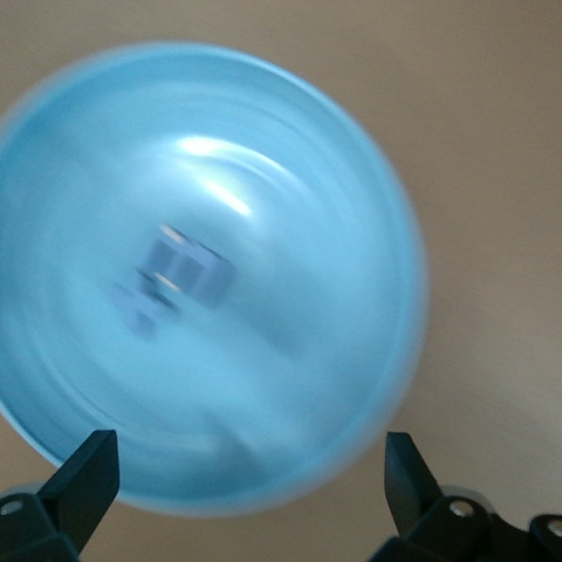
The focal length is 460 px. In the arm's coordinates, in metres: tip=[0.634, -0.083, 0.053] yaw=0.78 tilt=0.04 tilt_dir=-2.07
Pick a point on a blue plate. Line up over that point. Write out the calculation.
Blue plate: pixel (189, 260)
Spot straight below the gripper: (262, 406)
Offset right in the image ≈ -0.032 m
Offset up in the image ≈ 0.070 m
Image right, in the arm's axes = (cos(yaw), sin(yaw)) = (cos(0.78), sin(0.78)) = (0.711, 0.703)
Image up, in the arm's axes = (-sin(yaw), cos(yaw)) = (-0.703, 0.711)
Move = offset right * image right + offset up * image up = -0.032 * (0.711, 0.703) + 0.070 * (-0.703, 0.711) = (-0.072, 0.027) m
Target = tip + move = (0.634, -0.083) + (-0.072, 0.027) = (0.562, -0.056) m
Length of the move = sqrt((-0.072)^2 + 0.027^2) = 0.077 m
Lined up to begin with (within 0.02 m)? 0.077 >= 0.02, so no
